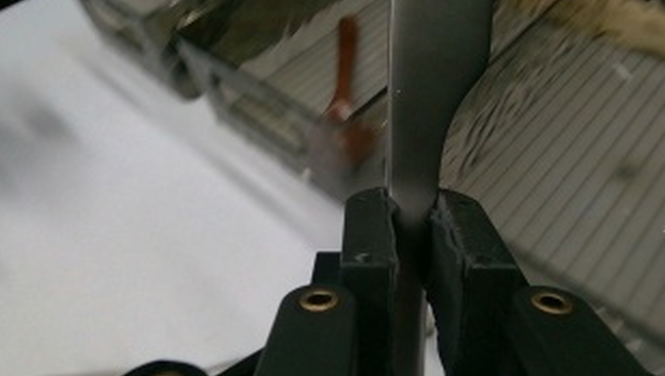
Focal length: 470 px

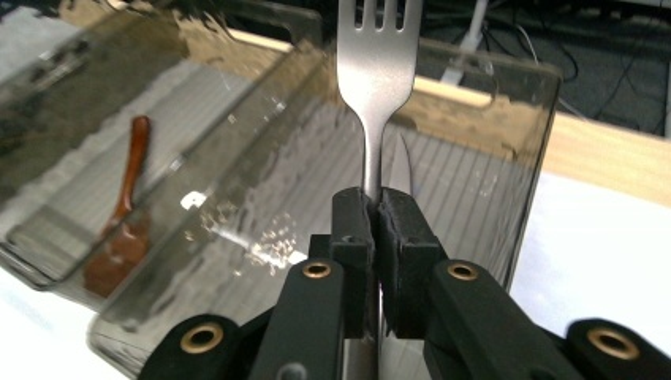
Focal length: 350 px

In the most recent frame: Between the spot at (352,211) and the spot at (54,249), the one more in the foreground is the spot at (352,211).
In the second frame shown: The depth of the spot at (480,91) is 25.4 centimetres.
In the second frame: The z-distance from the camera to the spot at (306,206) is 26.5 centimetres.
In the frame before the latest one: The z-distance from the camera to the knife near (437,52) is 8.5 centimetres.
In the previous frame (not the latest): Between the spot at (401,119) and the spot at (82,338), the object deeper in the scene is the spot at (82,338).
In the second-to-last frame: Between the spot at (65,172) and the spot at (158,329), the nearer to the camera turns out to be the spot at (158,329).
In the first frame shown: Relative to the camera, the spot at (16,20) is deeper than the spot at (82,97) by 10.4 centimetres.
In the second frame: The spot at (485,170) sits 27.1 centimetres from the camera.
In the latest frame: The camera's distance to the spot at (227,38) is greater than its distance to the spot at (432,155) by 6.8 centimetres.
